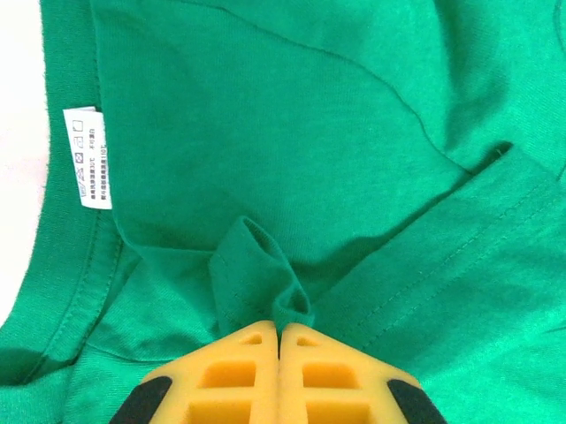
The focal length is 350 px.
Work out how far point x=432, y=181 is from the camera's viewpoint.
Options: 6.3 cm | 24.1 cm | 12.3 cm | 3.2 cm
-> 12.3 cm
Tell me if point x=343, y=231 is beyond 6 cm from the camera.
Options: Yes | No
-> Yes
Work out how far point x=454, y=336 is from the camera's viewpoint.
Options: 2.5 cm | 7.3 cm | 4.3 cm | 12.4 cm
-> 12.4 cm
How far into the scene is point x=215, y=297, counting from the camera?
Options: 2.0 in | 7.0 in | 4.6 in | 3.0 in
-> 4.6 in
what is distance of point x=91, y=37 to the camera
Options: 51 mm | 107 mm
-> 107 mm
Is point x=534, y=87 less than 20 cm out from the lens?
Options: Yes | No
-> Yes
